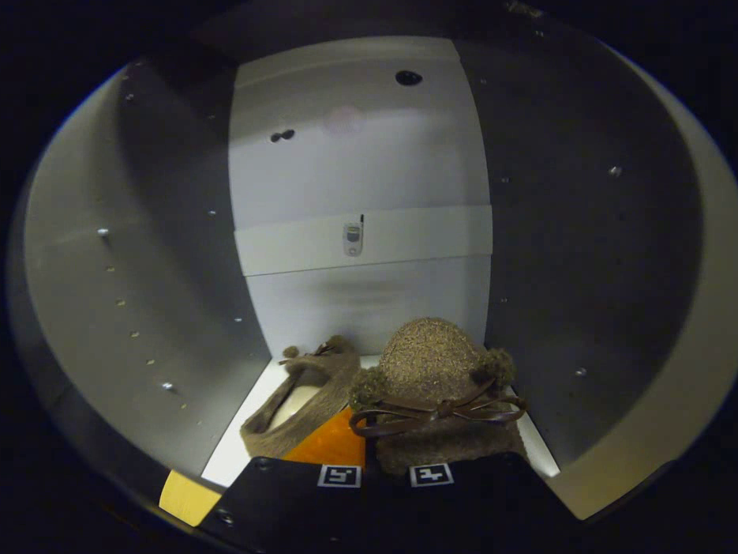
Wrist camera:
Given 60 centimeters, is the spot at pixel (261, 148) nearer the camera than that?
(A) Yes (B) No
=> A
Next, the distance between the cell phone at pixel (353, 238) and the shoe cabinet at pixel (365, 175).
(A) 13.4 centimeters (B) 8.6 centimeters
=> B
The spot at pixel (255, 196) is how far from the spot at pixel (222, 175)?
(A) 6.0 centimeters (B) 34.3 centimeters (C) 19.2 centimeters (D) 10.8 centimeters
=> A
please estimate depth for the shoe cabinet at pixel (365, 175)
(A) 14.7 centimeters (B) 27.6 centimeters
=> B
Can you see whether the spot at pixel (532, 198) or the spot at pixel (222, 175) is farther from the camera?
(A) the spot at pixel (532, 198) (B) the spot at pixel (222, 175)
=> B
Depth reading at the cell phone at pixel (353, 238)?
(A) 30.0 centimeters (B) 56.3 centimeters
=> A
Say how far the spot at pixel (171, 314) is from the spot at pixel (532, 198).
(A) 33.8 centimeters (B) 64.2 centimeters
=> A
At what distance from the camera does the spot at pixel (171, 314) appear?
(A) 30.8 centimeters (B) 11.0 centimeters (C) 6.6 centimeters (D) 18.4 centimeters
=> D
